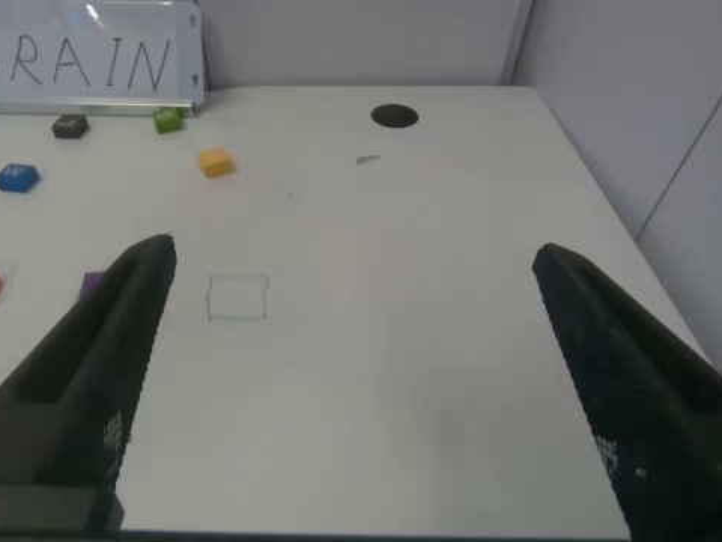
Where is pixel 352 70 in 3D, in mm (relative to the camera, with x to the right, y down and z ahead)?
(-12, -270, 661)

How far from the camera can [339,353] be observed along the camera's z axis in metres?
0.370

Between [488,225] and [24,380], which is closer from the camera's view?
[24,380]

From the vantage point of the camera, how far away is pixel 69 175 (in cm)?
50.5

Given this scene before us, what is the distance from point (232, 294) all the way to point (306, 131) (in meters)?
0.264

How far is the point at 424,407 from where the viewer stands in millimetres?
343

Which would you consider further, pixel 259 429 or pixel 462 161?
pixel 462 161

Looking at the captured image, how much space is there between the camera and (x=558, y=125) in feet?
2.027

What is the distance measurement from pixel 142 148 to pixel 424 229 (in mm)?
338

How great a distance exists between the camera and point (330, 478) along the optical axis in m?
0.304

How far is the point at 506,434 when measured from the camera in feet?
1.092

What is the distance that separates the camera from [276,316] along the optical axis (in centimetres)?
38.9

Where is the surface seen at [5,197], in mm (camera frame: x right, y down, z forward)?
(-370, -76, 474)

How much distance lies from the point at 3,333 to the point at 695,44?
607mm

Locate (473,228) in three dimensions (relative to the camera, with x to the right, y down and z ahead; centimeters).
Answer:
(10.5, -4.1, 47.7)

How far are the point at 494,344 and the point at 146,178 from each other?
1.269 ft

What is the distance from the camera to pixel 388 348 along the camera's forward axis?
37.5 cm

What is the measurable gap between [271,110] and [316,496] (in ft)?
1.561

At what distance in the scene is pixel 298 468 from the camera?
30.6 cm

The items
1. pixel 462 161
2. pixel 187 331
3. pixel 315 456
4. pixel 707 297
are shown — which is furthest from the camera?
pixel 462 161

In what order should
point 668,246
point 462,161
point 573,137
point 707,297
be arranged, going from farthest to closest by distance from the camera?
point 573,137
point 462,161
point 668,246
point 707,297

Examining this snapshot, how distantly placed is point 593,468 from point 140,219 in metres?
0.426
